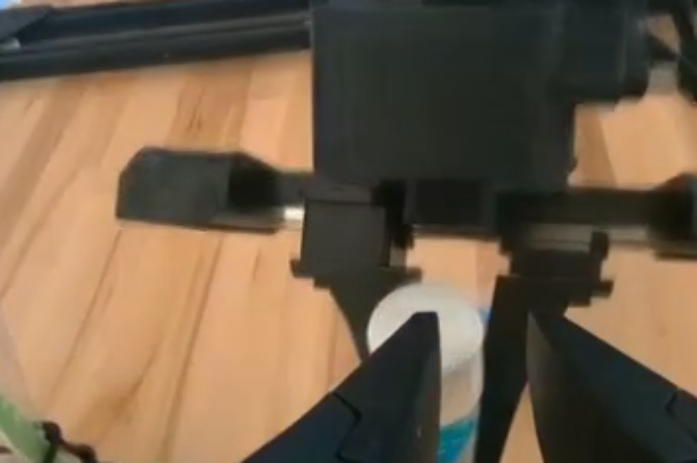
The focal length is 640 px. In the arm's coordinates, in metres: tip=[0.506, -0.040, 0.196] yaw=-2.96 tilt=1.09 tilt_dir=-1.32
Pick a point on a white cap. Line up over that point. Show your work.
White cap: at (458, 363)
Going straight down, the gripper lands at: (494, 372)
Gap right in the picture ~ -0.007 m
Gap up in the picture ~ 0.001 m
Picture right, in the arm's axes = (cos(yaw), sin(yaw)) = (cos(-2.96), sin(-2.96)) = (-0.984, -0.181)
Picture up, in the arm's axes = (-sin(yaw), cos(yaw)) = (0.181, -0.984)
Move = gap right * picture right + gap up * picture up = -0.007 * (-0.984, -0.181) + 0.001 * (0.181, -0.984) = (0.007, 0.000) m
Goal = tip + move = (0.506, -0.040) + (0.007, 0.000) = (0.513, -0.040) m
Length of the move = sqrt(0.007**2 + 0.000**2) = 0.007 m
Lined up already (within 0.02 m)? 0.007 < 0.02, so yes
